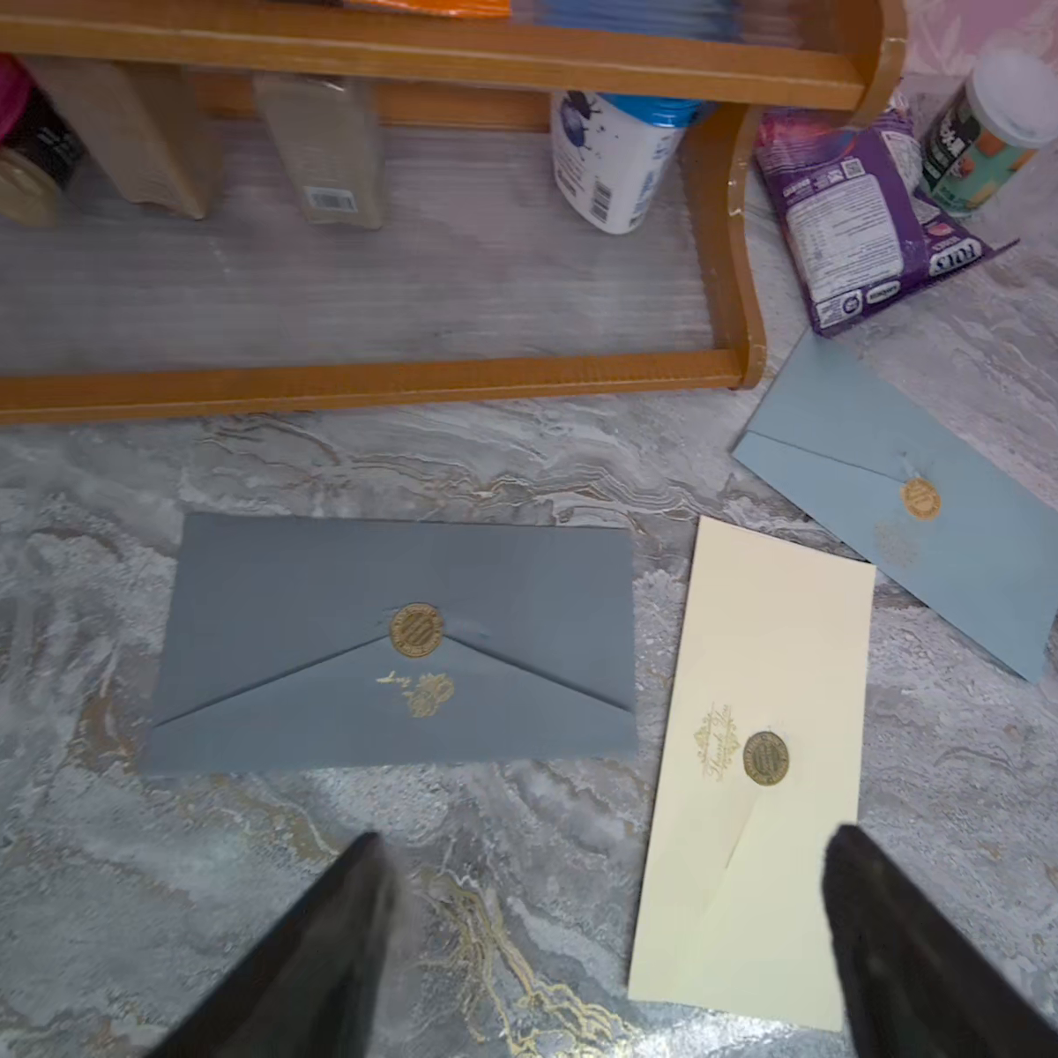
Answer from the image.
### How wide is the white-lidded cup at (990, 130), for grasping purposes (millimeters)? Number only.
62

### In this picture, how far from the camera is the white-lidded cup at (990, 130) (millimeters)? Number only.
378

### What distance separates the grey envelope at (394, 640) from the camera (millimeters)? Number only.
288

